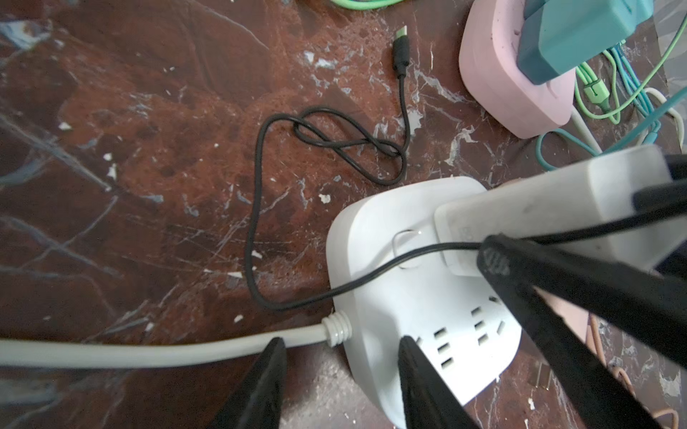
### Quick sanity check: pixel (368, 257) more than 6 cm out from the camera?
Yes

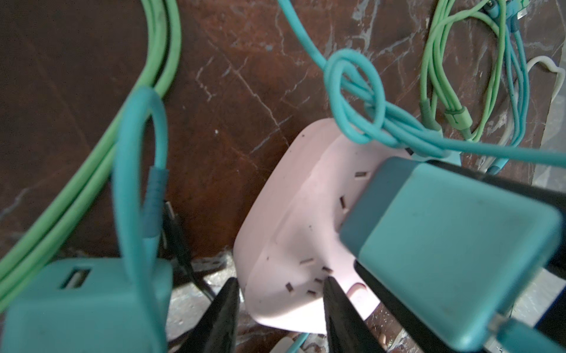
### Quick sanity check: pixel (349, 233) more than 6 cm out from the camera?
Yes

